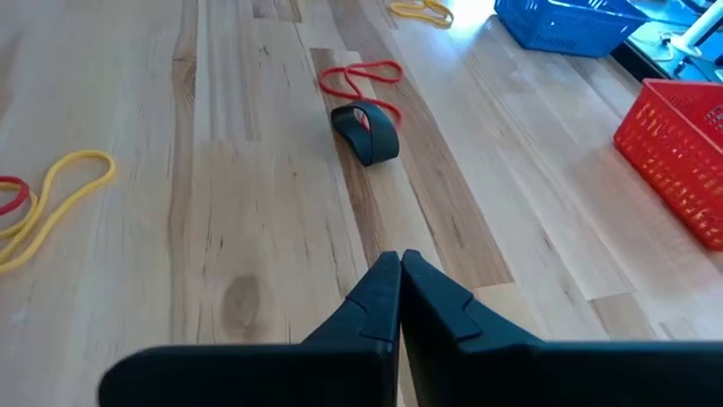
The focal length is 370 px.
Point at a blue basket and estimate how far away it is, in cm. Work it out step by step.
Location: (578, 27)
Edges: (507, 28), (636, 28)
Span in the image = 636 - 507 = 129 px
Actual span ~ 14.5 cm
Depth = focal length * actual span / span in the image = 370 * 14.5 / 129 = 41.6 cm
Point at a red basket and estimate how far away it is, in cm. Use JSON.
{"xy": [669, 136], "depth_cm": 29.1}
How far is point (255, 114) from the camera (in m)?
0.247
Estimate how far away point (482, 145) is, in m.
0.290
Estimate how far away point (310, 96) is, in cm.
27.2
